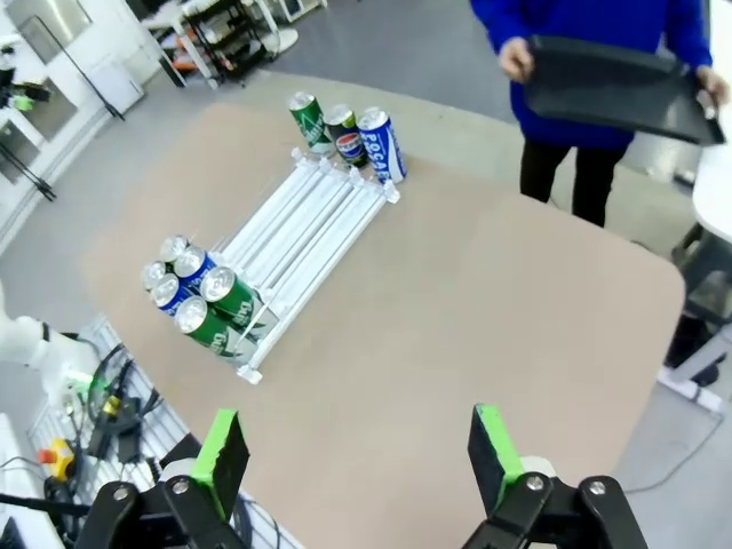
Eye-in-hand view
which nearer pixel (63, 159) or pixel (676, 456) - pixel (676, 456)
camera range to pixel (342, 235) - 0.67m
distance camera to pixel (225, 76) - 2.74m
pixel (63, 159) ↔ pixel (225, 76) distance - 2.03m
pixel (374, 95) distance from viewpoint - 2.26m
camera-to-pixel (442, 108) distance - 2.06m
